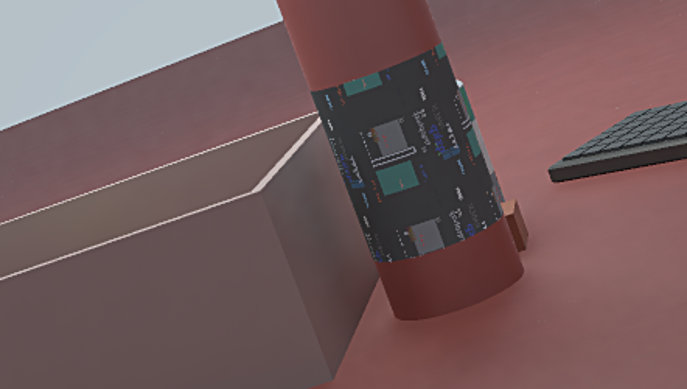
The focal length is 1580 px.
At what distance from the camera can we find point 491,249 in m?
0.980

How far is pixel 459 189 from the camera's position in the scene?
969 millimetres

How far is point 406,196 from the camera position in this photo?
96.5 centimetres

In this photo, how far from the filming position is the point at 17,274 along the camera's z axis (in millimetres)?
939

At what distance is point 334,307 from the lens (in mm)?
986

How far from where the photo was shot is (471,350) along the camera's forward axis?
2.898 feet

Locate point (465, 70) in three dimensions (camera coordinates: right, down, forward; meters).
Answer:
(0.166, -0.168, 2.166)

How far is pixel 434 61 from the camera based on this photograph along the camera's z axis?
96.7 cm

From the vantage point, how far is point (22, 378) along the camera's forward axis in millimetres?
954

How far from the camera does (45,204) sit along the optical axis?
2.493 m
